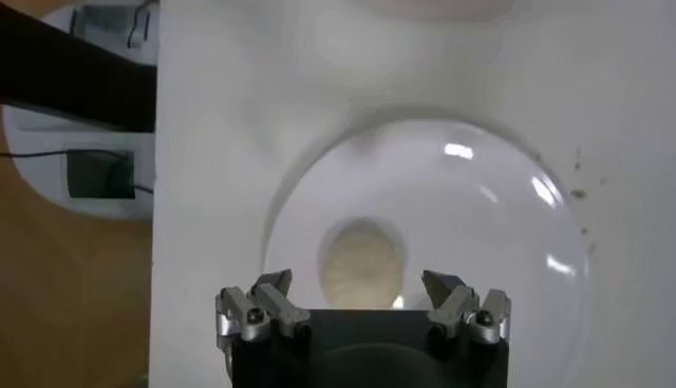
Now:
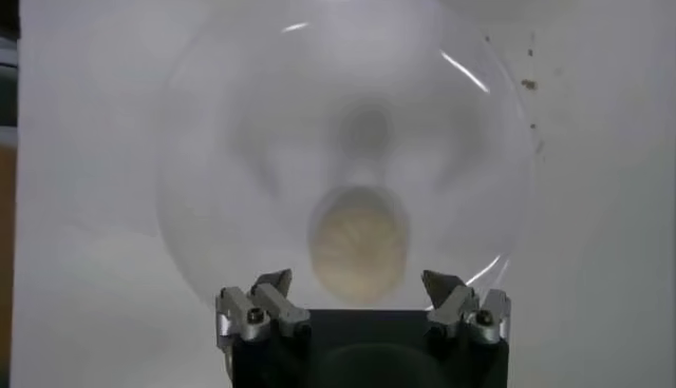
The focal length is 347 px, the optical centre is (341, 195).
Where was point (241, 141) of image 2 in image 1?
[333, 257]
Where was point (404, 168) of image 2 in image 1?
[471, 273]
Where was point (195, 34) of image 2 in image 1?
[292, 166]
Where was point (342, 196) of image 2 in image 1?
[420, 300]
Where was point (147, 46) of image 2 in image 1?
[253, 179]
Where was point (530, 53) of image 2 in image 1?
[577, 166]
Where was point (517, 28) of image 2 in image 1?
[564, 146]
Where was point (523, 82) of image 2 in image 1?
[572, 193]
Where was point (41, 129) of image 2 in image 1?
[170, 251]
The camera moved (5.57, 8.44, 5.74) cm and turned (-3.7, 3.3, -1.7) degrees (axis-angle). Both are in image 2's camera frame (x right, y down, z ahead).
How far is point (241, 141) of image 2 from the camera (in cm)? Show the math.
In image 1: (333, 257)
Lens distortion: small
With the camera's turn undone = (333, 257) rotated by (3.7, -3.3, 1.7) degrees = (312, 234)
Shift in y = 234 - 141 = 93 px
Pixels from centre = 234 - 195 = 39 px
Depth = (focal length * move down - pixels from centre * move ahead) / shift = (347 * 8.44 - 39 * 5.74) / 93 = (2928.68 - 223.86) / 93 = 2704.82 / 93 = 29.1 cm
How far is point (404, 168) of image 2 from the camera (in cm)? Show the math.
In image 1: (471, 273)
Lens distortion: small
With the camera's turn undone = (471, 273) rotated by (3.7, -3.3, 1.7) degrees = (445, 252)
Shift in y = 252 - 168 = 84 px
Pixels from centre = 252 - 195 = 57 px
Depth = (focal length * move down - pixels from centre * move ahead) / shift = (347 * 8.44 - 57 * 5.74) / 84 = (2928.68 - 327.18) / 84 = 2601.5 / 84 = 31.0 cm
